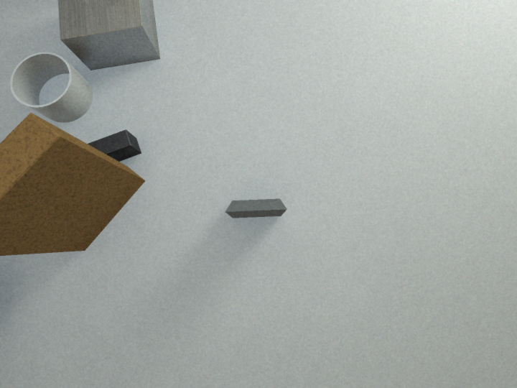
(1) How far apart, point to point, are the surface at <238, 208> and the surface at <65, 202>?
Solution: Around 13.8 centimeters.
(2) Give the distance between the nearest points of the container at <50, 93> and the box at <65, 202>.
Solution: Around 8.4 centimeters.
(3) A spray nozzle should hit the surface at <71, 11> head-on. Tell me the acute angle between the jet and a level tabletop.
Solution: Around 90 degrees.
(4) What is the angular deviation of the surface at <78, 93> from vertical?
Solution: Around 1 degree.
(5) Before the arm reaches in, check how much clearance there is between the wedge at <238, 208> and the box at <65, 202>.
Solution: Around 9.9 centimeters.
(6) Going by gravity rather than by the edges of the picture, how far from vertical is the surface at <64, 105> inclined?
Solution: Around 1 degree.
